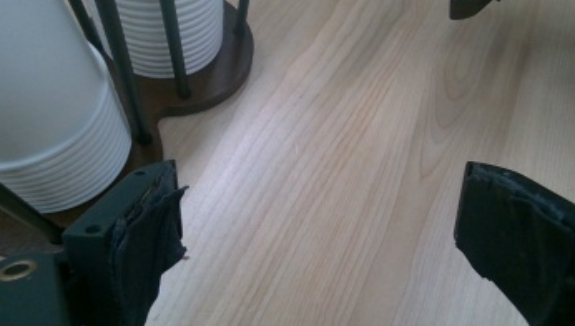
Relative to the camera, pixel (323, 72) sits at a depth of 26.0cm.
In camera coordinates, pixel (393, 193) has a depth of 22.3cm.
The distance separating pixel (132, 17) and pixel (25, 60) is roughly 7.8cm.
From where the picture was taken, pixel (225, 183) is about 20.6cm away.
